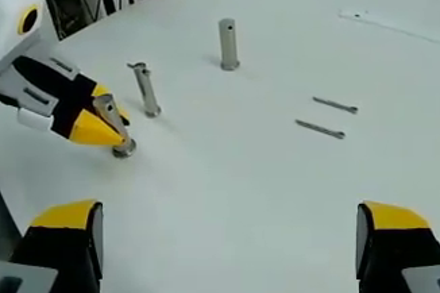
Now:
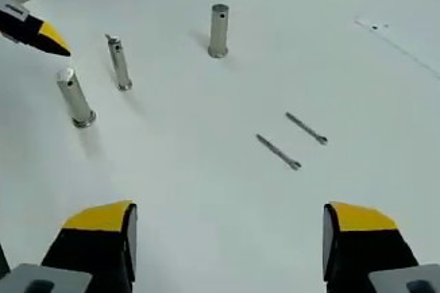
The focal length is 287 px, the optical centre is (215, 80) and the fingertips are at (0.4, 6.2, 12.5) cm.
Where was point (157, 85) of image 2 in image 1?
[184, 107]
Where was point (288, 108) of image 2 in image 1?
[312, 93]
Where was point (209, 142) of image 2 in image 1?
[255, 138]
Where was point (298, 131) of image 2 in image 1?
[329, 109]
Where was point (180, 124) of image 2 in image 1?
[221, 131]
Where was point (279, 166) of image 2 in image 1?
[325, 140]
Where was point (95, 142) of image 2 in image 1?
[142, 167]
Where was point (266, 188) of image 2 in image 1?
[322, 161]
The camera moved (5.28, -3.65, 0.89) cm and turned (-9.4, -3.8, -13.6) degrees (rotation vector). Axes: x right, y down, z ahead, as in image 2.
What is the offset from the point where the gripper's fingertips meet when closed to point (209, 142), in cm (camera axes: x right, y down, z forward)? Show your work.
Same point in image 1: (255, 138)
Lens distortion: small
Without the rotation = (255, 138) rotated by (9.4, 3.8, 13.6) degrees = (264, 101)
Disparity in x = 264 - 209 = 55 px
Pixels from centre = 264 - 215 = 49 px
Depth = (focal length * move right - pixels from centre * move ahead) / disparity = (287 * 5.28 - 49 * 0.89) / 55 = (1515.36 - 43.61) / 55 = 1471.75 / 55 = 26.8 cm
Right of the camera = (x - centre x) * depth / focal length = (209 - 215) * 26.8 / 287 = -0.6 cm
Down from the camera = (y - centre y) * depth / focal length = (142 - 80) * 26.8 / 287 = 5.8 cm
Offset = (right, down, depth) - fingertips = (-0.6, 5.8, 26.8) - (0.4, 6.2, 12.5) = (-1.0, -0.4, 14.3) cm
Is that point where the fingertips would close? no
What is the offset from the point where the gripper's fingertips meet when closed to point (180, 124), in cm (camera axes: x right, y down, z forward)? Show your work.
Same point in image 1: (221, 131)
Lens distortion: small
Without the rotation = (221, 131) rotated by (9.4, 3.8, 13.6) degrees = (233, 86)
Disparity in x = 233 - 180 = 53 px
Pixels from centre = 233 - 215 = 18 px
Depth = (focal length * move right - pixels from centre * move ahead) / disparity = (287 * 5.28 - 18 * 0.89) / 53 = (1515.36 - 16.02) / 53 = 1499.34 / 53 = 28.3 cm
Right of the camera: about -3.5 cm
Down from the camera: about 4.5 cm
Offset = (right, down, depth) - fingertips = (-3.5, 4.5, 28.3) - (0.4, 6.2, 12.5) = (-3.9, -1.7, 15.8) cm
Is that point where the fingertips would close? no
